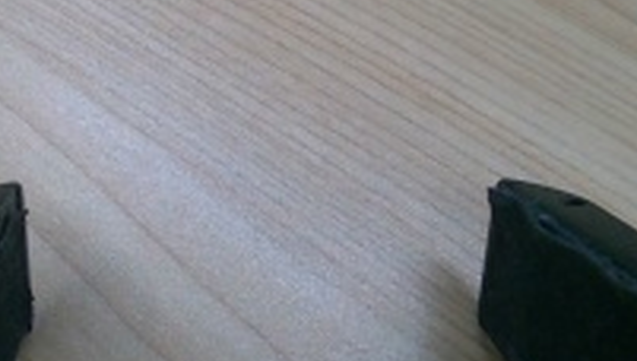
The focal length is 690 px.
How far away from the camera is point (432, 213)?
120 mm

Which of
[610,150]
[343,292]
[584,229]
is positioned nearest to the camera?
[584,229]

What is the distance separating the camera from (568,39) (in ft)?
0.47

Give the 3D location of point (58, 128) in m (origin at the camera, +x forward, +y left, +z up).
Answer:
(0.117, 0.046, 0.009)

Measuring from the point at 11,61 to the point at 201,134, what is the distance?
0.130 ft

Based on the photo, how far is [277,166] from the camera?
12.0cm

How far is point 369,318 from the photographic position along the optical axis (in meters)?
0.11

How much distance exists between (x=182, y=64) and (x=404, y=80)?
1.63 inches

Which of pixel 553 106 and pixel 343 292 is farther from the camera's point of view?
pixel 553 106

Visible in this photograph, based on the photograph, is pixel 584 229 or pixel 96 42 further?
pixel 96 42

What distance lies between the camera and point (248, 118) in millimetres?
123

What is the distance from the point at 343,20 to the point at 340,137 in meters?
0.03

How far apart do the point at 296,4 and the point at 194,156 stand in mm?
41

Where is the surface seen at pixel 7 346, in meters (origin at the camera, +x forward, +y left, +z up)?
(0.076, 0.036, -0.020)

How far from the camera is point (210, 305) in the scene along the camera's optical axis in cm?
10.5

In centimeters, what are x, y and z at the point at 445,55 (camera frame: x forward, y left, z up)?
(13.7, -2.3, 2.4)

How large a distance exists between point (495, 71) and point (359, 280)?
0.05 metres

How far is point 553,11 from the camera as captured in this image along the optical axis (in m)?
0.15

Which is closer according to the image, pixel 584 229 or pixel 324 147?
pixel 584 229

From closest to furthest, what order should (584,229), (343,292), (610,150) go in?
(584,229)
(343,292)
(610,150)

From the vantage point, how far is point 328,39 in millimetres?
135

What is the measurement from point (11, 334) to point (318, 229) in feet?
0.17

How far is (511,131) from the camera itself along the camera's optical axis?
0.428ft
